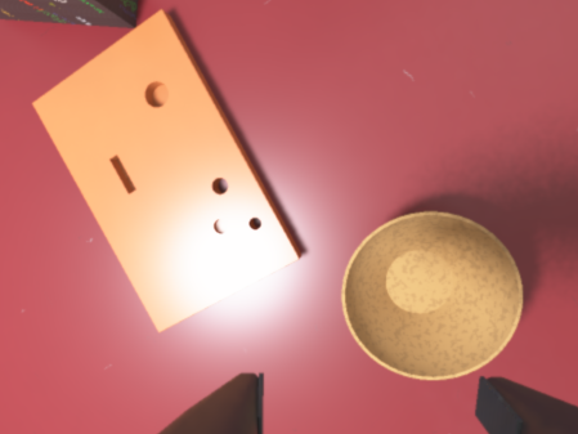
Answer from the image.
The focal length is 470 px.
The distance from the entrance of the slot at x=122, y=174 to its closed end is 1.0 centimeters.
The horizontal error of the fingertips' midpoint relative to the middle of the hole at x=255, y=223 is 8.1 centimeters.
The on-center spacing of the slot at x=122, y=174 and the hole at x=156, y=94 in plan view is 6.0 centimeters.
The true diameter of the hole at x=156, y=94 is 1.7 centimeters.
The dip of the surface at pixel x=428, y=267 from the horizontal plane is 0 deg.
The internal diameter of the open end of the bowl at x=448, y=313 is 9.4 centimeters.
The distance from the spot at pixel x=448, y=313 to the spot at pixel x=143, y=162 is 22.6 centimeters.
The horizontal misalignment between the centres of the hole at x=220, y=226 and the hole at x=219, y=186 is 2.7 centimeters.
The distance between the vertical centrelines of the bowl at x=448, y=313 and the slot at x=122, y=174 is 21.4 centimeters.
